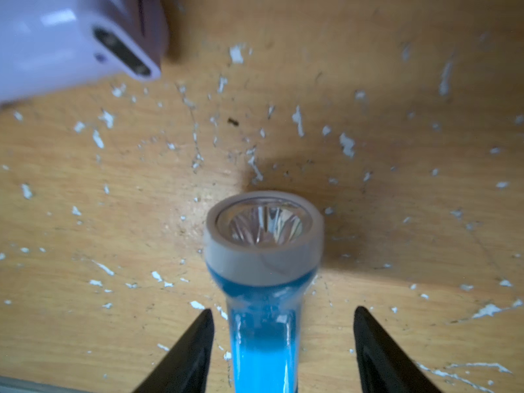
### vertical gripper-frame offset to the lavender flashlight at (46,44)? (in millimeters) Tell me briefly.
A correction of 97 mm up.

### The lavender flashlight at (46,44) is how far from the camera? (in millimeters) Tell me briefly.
Its depth is about 72 mm.

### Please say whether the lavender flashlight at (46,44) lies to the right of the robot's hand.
no

